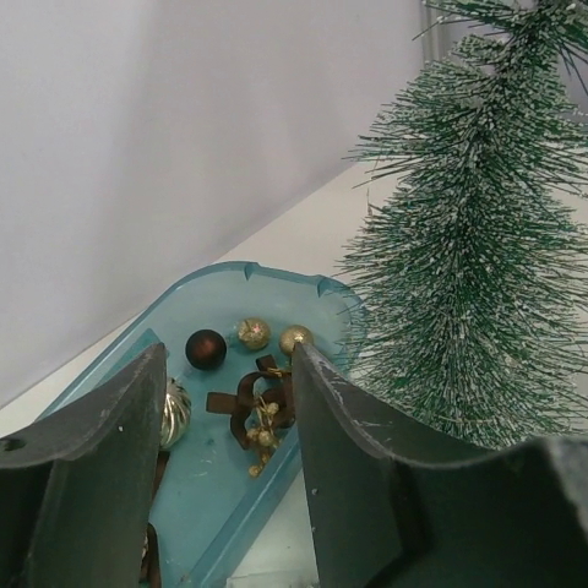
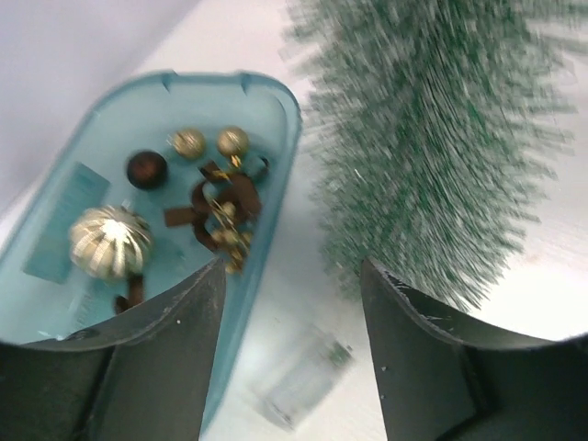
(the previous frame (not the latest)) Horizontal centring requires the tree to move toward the left.
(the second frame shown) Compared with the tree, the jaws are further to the left in the image.
